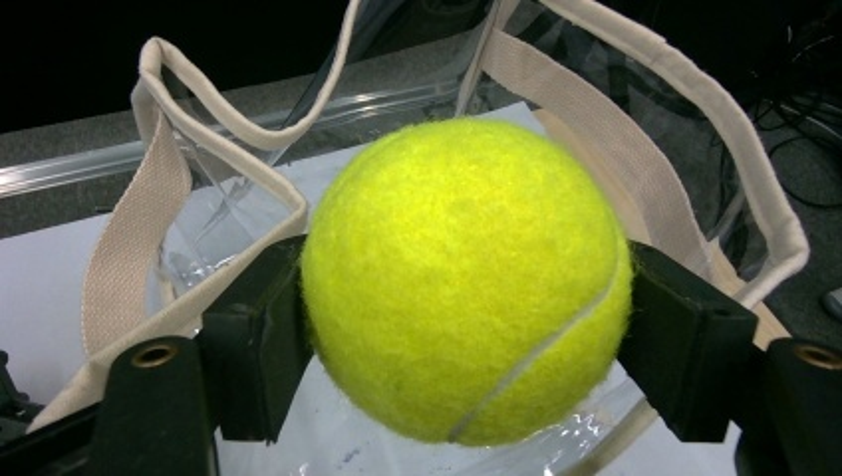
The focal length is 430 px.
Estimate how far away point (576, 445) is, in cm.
28.8
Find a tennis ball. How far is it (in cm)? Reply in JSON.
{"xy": [465, 266], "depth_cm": 6.6}
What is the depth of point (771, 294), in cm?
109.3
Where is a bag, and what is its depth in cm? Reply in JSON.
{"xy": [509, 82], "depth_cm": 23.3}
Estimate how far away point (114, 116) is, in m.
1.158
